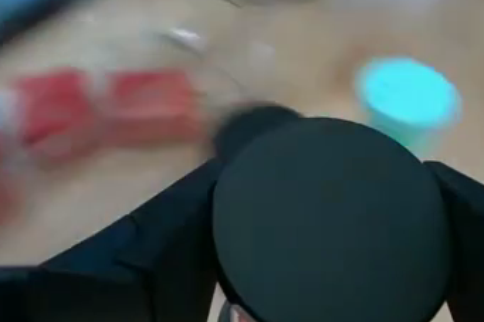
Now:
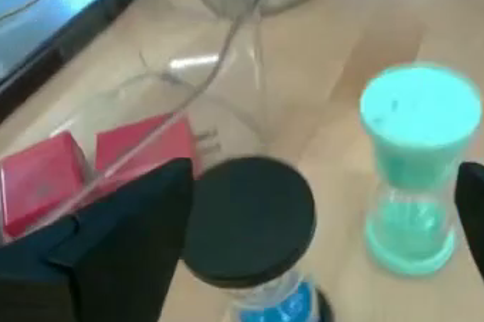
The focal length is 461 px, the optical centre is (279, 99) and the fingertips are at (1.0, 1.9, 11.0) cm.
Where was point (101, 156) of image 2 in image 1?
[112, 93]
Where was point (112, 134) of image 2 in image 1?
[122, 76]
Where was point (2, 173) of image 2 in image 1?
[20, 90]
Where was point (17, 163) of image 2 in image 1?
[36, 85]
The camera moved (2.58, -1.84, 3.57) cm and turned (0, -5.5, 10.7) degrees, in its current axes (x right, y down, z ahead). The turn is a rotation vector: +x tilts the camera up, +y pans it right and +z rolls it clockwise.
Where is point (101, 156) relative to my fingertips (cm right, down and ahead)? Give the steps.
Match in image 1: (112, 93)
Lens distortion: small
With the camera's turn undone = (112, 93) rotated by (0, 5.5, -10.7) degrees = (162, 119)
Shift in x = 162 - 101 = 61 px
Pixels from centre = 162 - 279 = -117 px
Depth = (focal length * move right - pixels from centre * move ahead) / shift = (461 * 2.58 - (-117) * 3.57) / 61 = (1189.38 - (-417.69)) / 61 = 1607.07 / 61 = 26.3 cm
Right of the camera = (x - centre x) * depth / focal length = (101 - 279) * 26.3 / 461 = -10.2 cm
Down from the camera = (y - centre y) * depth / focal length = (156 - 99) * 26.3 / 461 = 3.3 cm
From the fingertips = (right, down, depth) - fingertips = (-10.2, 3.3, 26.3) - (1.0, 1.9, 11.0) = (-11.2, 1.4, 15.3) cm
If I closed now, would that point be between the fingertips? no
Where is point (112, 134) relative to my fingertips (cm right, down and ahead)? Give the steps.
Match in image 1: (122, 76)
Lens distortion: small
With the camera's turn undone = (122, 76) rotated by (0, 5.5, -10.7) degrees = (168, 101)
Shift in x = 168 - 112 = 56 px
Pixels from centre = 168 - 279 = -111 px
Depth = (focal length * move right - pixels from centre * move ahead) / shift = (461 * 2.58 - (-111) * 3.57) / 56 = (1189.38 - (-396.27)) / 56 = 1585.65 / 56 = 28.3 cm
Right of the camera = (x - centre x) * depth / focal length = (112 - 279) * 28.3 / 461 = -10.3 cm
Down from the camera = (y - centre y) * depth / focal length = (134 - 99) * 28.3 / 461 = 2.1 cm
From the fingertips = (right, down, depth) - fingertips = (-10.3, 2.1, 28.3) - (1.0, 1.9, 11.0) = (-11.3, 0.2, 17.3) cm
If I closed now, would that point be between the fingertips? no
